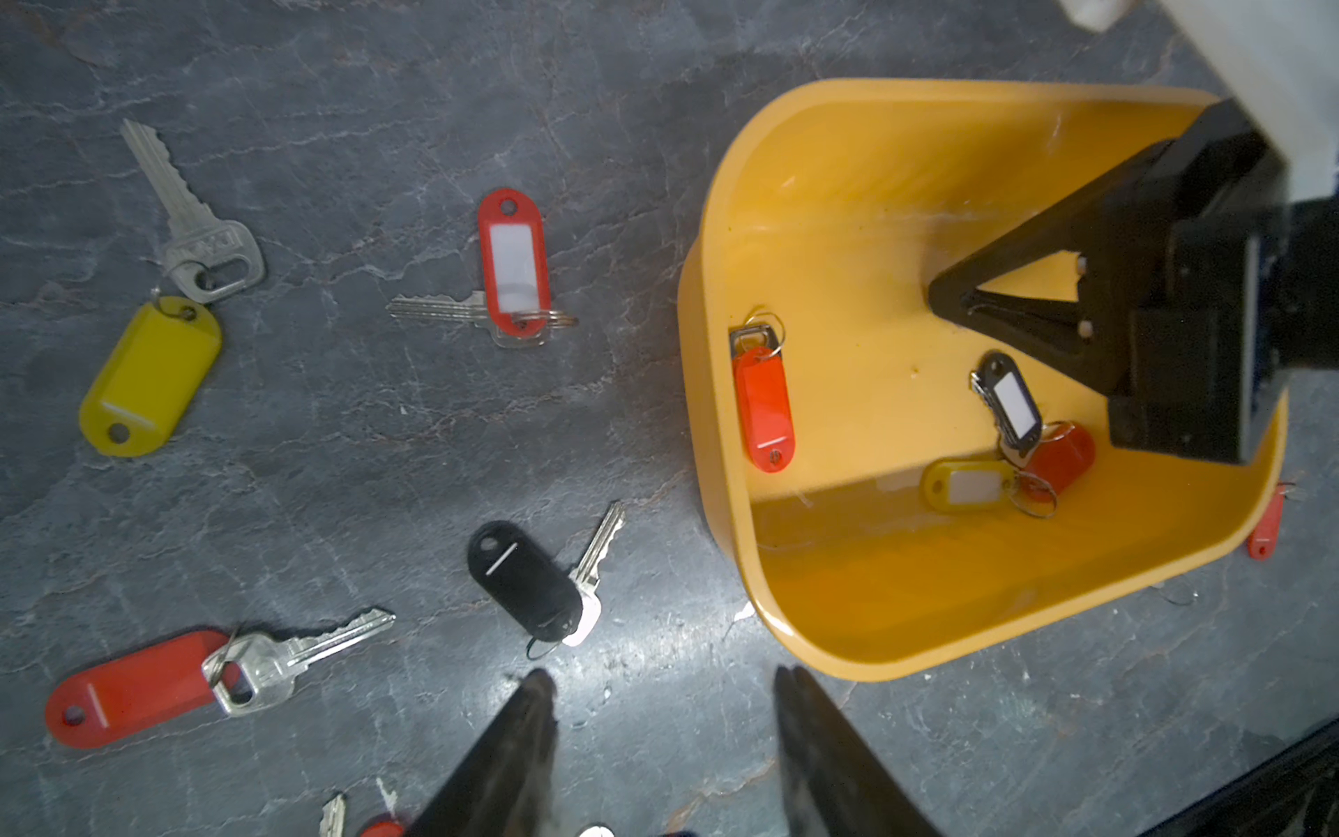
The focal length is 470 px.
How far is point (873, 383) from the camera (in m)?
0.208
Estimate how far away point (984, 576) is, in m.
0.180
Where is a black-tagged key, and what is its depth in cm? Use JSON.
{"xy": [513, 570], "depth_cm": 17.0}
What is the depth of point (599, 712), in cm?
18.4
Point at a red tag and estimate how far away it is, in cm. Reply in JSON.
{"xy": [509, 213], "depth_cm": 16.9}
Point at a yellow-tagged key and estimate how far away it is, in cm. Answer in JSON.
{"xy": [164, 353], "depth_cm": 14.2}
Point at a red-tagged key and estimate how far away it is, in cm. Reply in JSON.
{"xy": [132, 692], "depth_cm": 14.3}
